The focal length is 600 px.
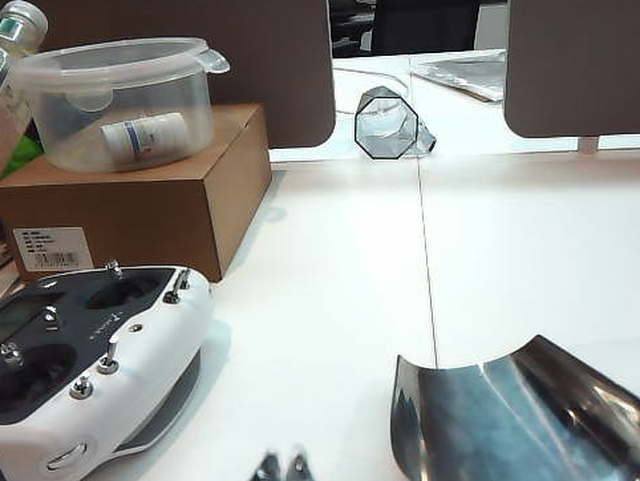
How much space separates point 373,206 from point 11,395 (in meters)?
0.388

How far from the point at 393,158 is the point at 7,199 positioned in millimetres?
426

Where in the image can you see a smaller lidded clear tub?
(121, 97)

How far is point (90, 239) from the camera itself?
1.617 ft

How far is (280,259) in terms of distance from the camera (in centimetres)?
52.5

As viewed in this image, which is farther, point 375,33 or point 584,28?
point 375,33

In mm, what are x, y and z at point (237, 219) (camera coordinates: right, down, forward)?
(-75, -19, 549)

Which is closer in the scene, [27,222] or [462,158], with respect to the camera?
[27,222]

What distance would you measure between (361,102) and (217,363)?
431mm

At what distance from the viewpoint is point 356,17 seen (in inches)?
115.75

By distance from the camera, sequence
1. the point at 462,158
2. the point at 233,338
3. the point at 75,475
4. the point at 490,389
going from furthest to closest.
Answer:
the point at 462,158 → the point at 233,338 → the point at 490,389 → the point at 75,475

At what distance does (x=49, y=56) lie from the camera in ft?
1.688

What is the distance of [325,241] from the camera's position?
1.805 ft

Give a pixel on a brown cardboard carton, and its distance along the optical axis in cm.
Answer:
(136, 205), 47.5 cm

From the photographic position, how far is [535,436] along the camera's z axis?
1.033 feet

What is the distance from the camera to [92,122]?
47.1cm

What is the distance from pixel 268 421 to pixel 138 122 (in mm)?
259

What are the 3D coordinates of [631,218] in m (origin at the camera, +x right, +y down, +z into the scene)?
(0.285, -0.020, 0.543)

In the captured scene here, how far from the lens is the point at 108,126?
1.548 feet
